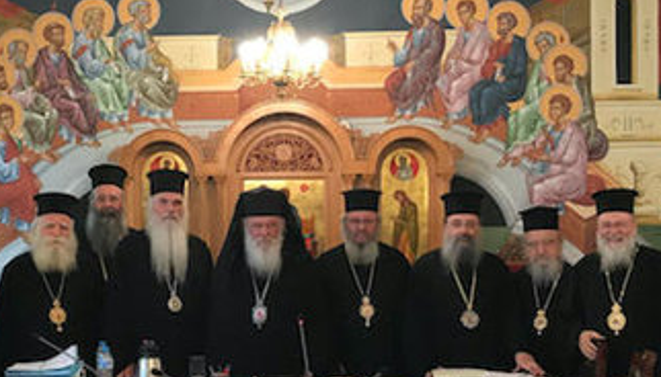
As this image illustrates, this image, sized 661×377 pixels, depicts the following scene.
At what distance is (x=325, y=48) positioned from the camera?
8.50 m

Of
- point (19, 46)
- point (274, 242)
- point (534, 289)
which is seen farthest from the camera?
point (19, 46)

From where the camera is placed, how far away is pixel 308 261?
6109 millimetres

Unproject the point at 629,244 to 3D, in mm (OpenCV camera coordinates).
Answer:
(1635, 307, 6513)

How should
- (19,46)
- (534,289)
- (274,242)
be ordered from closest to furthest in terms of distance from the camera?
(274,242)
(534,289)
(19,46)

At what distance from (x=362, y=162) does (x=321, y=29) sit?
108cm

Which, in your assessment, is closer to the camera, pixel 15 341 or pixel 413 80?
pixel 15 341

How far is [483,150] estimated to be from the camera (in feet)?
29.2

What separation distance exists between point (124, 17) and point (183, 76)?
25.8 inches

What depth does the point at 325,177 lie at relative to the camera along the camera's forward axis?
872cm

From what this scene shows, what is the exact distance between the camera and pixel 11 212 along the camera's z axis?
8671 millimetres

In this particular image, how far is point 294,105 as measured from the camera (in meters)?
8.68

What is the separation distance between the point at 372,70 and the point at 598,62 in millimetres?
1711

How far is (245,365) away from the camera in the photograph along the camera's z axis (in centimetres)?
594

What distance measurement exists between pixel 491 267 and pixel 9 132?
4.01 metres

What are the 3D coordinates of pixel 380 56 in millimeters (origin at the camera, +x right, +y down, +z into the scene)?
(381, -1017, 8864)

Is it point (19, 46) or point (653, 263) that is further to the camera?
point (19, 46)

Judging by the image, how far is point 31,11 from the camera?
8735 mm

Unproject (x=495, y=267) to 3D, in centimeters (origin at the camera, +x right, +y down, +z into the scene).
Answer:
(94, 45, 673)

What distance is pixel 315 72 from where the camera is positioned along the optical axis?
7892 mm

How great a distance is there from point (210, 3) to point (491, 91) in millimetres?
2258

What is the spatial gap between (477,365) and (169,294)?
1.71 metres

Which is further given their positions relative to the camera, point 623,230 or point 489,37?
point 489,37
